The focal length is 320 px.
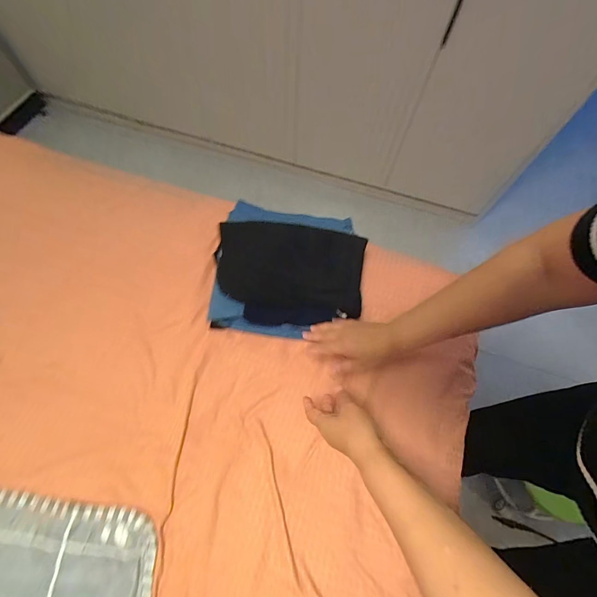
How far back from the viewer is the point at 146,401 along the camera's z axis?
0.613m

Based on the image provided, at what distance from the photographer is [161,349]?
65.7cm

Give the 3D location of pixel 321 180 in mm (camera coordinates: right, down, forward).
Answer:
(109, -567, 1517)

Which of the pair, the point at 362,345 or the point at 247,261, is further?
the point at 247,261

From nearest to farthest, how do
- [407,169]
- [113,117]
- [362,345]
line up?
1. [362,345]
2. [407,169]
3. [113,117]

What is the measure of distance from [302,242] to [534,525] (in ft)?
3.491

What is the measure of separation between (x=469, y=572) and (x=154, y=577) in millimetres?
483

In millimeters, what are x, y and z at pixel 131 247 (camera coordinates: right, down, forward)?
(-399, -120, 755)

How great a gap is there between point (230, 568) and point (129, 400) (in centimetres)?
33.5

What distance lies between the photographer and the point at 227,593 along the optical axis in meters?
0.489

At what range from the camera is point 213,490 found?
1.811 ft

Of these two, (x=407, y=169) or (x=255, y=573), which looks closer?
(x=255, y=573)

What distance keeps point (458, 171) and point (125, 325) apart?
1.273 m

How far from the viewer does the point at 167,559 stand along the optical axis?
0.504 m

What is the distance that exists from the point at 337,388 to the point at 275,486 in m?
0.206

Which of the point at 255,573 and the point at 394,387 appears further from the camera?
the point at 394,387

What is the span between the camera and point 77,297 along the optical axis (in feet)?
2.308

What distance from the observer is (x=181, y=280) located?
2.377 ft

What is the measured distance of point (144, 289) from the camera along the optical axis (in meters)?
0.712

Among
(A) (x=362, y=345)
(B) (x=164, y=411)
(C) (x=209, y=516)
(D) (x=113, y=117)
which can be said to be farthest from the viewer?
(D) (x=113, y=117)

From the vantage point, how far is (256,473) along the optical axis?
571 millimetres

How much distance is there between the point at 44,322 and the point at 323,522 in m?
0.681

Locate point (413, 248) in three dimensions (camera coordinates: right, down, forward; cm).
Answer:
(62.3, -27.0, 172.2)
